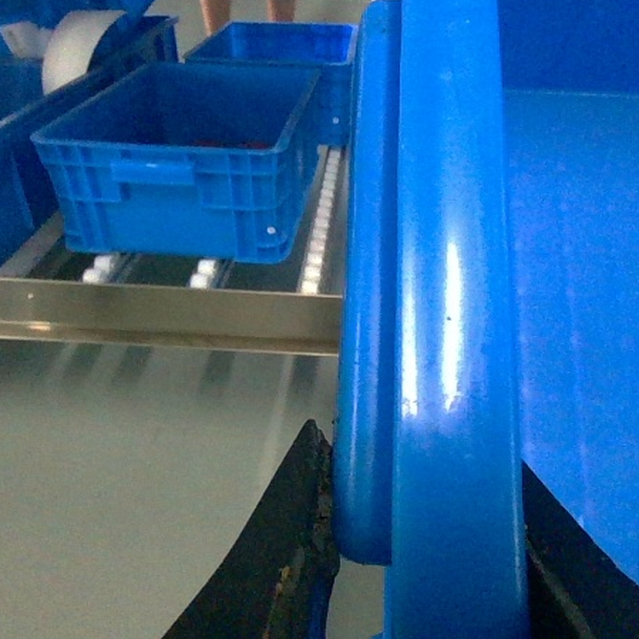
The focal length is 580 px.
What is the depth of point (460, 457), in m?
0.07
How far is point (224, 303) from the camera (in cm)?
73.1
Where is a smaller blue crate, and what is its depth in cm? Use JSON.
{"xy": [212, 182], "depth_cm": 72.7}
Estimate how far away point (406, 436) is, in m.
0.07
